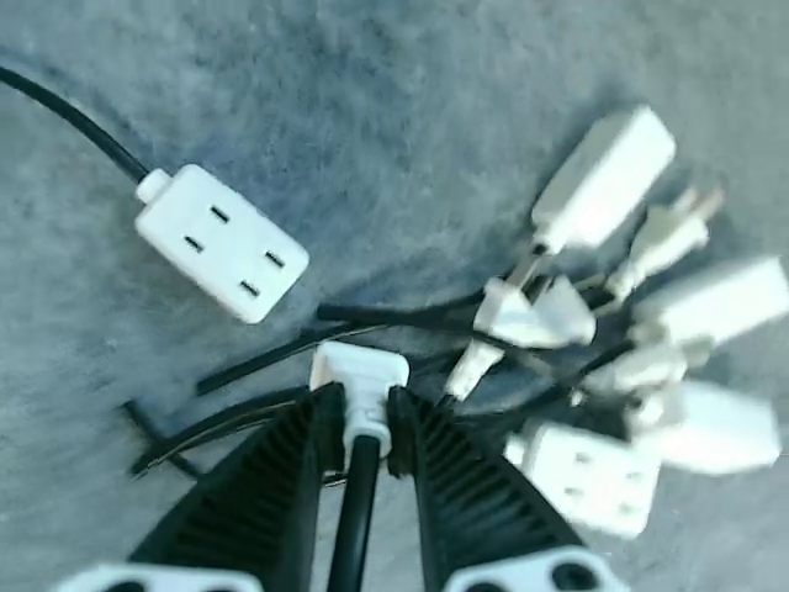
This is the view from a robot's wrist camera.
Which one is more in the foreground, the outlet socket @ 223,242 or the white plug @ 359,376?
The white plug.

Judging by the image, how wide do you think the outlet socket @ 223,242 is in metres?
0.029 metres.

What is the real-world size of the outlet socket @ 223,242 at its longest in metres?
0.056 metres.

